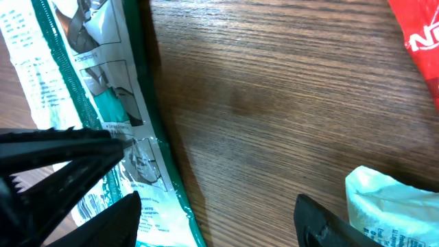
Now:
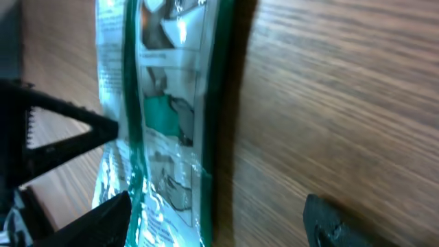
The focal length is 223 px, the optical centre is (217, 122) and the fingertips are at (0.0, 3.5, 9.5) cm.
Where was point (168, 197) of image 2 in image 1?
[141, 177]
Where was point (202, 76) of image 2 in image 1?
[130, 63]
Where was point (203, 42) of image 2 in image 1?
[120, 32]
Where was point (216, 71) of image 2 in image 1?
[139, 55]
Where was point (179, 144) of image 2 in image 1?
[132, 126]
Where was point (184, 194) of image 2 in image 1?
[153, 166]
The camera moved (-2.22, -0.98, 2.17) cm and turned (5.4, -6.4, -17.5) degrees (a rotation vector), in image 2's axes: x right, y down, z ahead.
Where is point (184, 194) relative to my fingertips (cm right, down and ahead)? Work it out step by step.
Match in image 1: (153, 166)
Lens distortion: small
Without the rotation = (153, 166) rotated by (-5.4, 6.4, 17.5) degrees = (165, 169)
Shift in y = 169 - 194 = -25 px
Pixels from centre = 169 - 122 = 47 px
Depth = (focal length * move down - pixels from centre * move ahead) / shift = (223 * (-0.98) - 47 * 2.17) / (-25) = (-218.54 - 101.99) / (-25) = -320.53 / (-25) = 12.8 cm
Right of the camera = (x - centre x) * depth / focal length = (184 - 217) * 12.8 / 223 = -1.9 cm
Down from the camera = (y - centre y) * depth / focal length = (194 - 122) * 12.8 / 223 = 4.1 cm
Offset = (right, down, depth) - fingertips = (-1.9, 4.1, 12.8) - (0.0, 3.5, 9.5) = (-1.9, 0.6, 3.3) cm
If I closed now, would that point be between the fingertips? no
